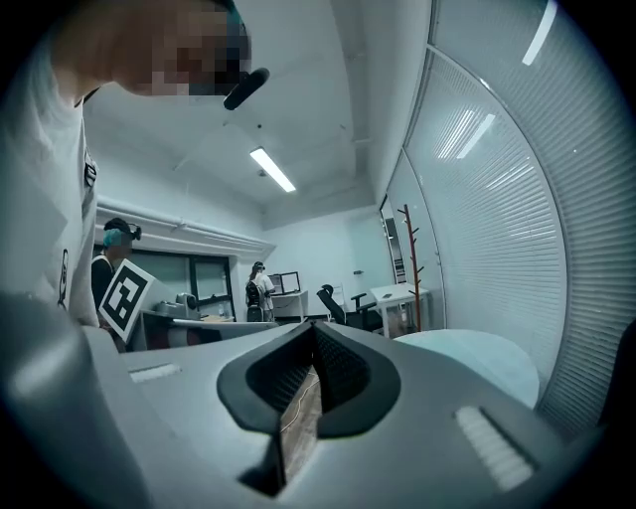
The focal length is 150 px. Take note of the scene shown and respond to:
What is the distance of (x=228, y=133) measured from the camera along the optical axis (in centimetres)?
176.3

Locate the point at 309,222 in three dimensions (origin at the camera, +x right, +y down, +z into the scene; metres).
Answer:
(-0.199, -0.793, 3.934)

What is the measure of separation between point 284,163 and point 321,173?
3.272ft

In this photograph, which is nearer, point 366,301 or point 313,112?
point 313,112

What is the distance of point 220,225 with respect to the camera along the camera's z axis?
2.82 meters

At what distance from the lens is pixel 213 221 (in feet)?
8.66

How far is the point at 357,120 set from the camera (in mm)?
2026

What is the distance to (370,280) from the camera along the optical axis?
3.35m

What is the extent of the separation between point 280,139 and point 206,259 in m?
2.81

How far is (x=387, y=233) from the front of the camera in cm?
332.4

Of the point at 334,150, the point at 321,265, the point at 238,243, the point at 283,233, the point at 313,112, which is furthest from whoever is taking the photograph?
the point at 283,233

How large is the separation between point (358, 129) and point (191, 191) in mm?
3226

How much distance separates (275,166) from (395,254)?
3.13 m

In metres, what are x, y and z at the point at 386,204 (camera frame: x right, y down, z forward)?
(1.556, -1.075, 3.122)

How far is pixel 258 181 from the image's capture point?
3.24m

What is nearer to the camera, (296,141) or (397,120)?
(397,120)

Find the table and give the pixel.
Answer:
[481,364]

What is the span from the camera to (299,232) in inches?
157.35
